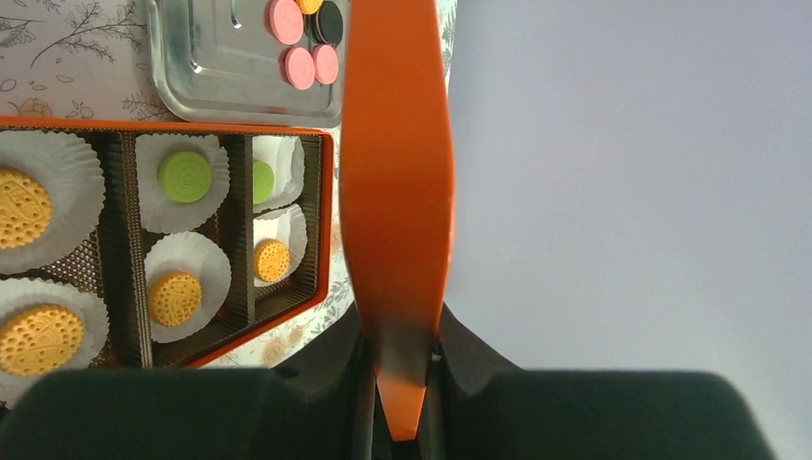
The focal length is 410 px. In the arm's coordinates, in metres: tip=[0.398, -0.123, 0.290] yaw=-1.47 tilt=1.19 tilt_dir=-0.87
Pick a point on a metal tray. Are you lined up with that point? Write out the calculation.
Metal tray: pixel (221, 83)
Spot straight below the gripper: (30, 205)
Offset right in the picture: about 0.169 m
Offset up in the picture: about 0.076 m
Picture right, in the arm's axes = (cos(yaw), sin(yaw)) = (cos(-1.47), sin(-1.47)) = (0.101, -0.995)
Picture up, in the arm's axes = (-sin(yaw), cos(yaw)) = (0.995, 0.101)
Move = offset right * picture right + offset up * picture up = 0.169 * (0.101, -0.995) + 0.076 * (0.995, 0.101) = (0.093, -0.160) m
New position = tip + move = (0.398, -0.123) + (0.093, -0.160) = (0.491, -0.283) m
Distance to move = sqrt(0.093^2 + (-0.160)^2) = 0.185 m
Lined up (within 0.02 m)? 0.185 >= 0.02, so no
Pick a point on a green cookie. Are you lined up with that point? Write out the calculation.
Green cookie: pixel (184, 170)
Spot straight below the gripper: (30, 205)
Offset right in the picture: about 0.109 m
Offset up in the picture: about 0.005 m
Picture right, in the arm's axes = (cos(yaw), sin(yaw)) = (cos(-1.47), sin(-1.47)) = (0.101, -0.995)
Picture up, in the arm's axes = (-sin(yaw), cos(yaw)) = (0.995, 0.101)
Move = offset right * picture right + offset up * picture up = 0.109 * (0.101, -0.995) + 0.005 * (0.995, 0.101) = (0.016, -0.108) m
New position = tip + move = (0.398, -0.123) + (0.016, -0.108) = (0.414, -0.231) m
Distance to move = sqrt(0.016^2 + (-0.108)^2) = 0.109 m
Lined up (within 0.02 m)? 0.109 >= 0.02, so no
